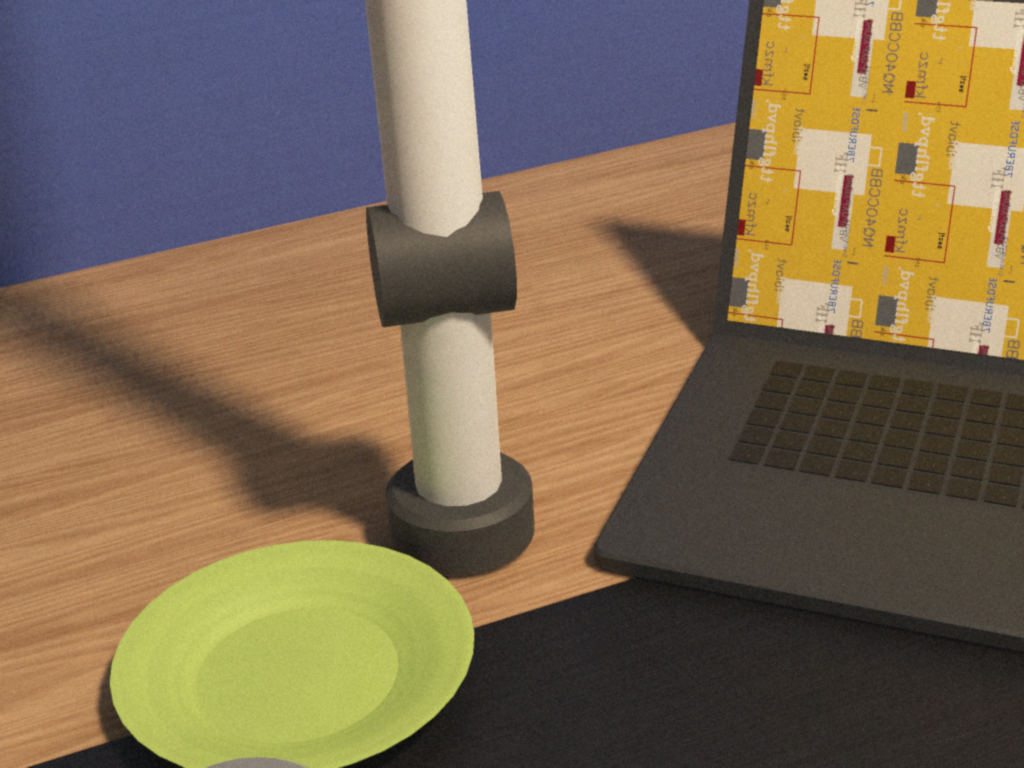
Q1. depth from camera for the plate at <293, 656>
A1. Approx. 73.4 centimeters

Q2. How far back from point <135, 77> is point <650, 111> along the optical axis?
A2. Approx. 18.7 centimeters

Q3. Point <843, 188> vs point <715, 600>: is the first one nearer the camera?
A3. No

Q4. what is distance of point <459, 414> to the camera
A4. Approx. 75.3 centimeters

